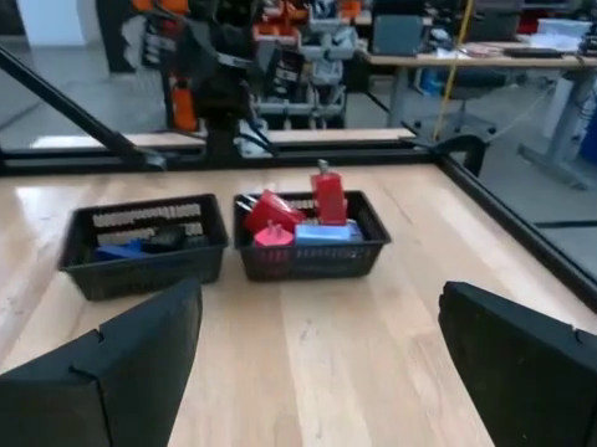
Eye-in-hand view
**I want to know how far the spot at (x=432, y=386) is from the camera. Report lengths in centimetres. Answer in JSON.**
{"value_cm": 31.2}

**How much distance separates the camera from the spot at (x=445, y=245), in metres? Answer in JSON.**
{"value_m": 0.481}

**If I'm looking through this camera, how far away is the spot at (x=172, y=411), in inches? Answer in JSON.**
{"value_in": 3.3}

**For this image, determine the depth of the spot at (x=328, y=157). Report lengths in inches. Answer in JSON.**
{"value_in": 26.0}

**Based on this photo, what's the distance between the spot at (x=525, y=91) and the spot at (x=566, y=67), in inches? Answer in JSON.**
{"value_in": 80.9}

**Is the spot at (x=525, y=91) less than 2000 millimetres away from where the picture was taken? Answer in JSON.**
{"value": false}

